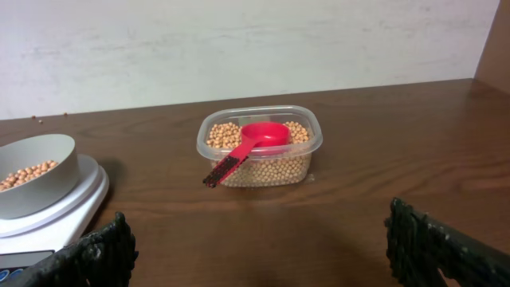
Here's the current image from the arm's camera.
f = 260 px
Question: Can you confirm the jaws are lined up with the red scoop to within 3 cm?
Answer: Nope.

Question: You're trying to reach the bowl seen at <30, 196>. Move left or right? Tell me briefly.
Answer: Hmm, left.

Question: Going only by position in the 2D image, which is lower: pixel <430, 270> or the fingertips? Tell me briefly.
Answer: In the 2D image, pixel <430, 270> appears lower than the fingertips.

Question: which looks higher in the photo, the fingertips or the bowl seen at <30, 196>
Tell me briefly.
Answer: In the photo, the bowl seen at <30, 196> appears higher than the fingertips.

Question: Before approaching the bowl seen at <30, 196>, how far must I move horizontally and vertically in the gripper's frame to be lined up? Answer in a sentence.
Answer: To center the bowl seen at <30, 196> on the tool axis, the gripper moves 23.7 cm to the left and 9.4 cm down.

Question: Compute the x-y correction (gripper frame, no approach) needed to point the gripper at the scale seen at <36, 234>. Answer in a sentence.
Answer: The gripper should go 24.0 cm to the left and 13.9 cm down.

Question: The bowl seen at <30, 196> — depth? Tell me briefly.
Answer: Depth: 27.2 cm.

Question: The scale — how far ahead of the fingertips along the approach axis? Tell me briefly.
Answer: Estimated 14.1 cm.

